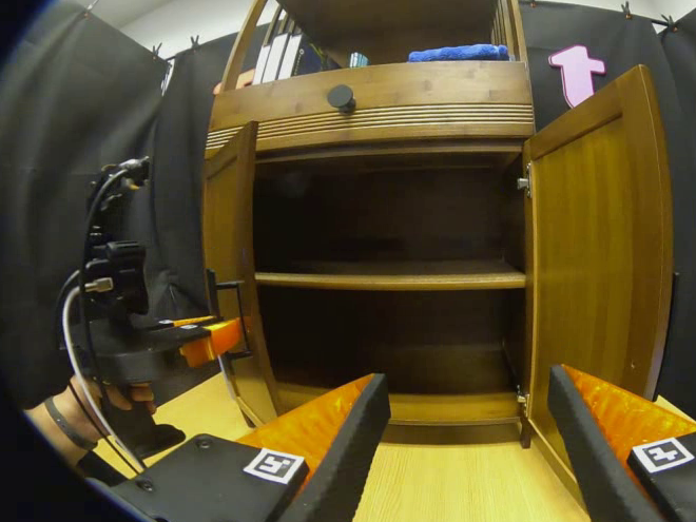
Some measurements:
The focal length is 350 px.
Of the pair the spot at x=424, y=136 and the spot at x=469, y=369, the one farther out is the spot at x=469, y=369.
The image puts the spot at x=385, y=17 at a depth of 255mm.
In this image, the depth of the spot at x=301, y=38 is roughly 194mm.
When the spot at x=371, y=211 and the spot at x=522, y=397 are compared by camera distance, the farther is the spot at x=371, y=211.
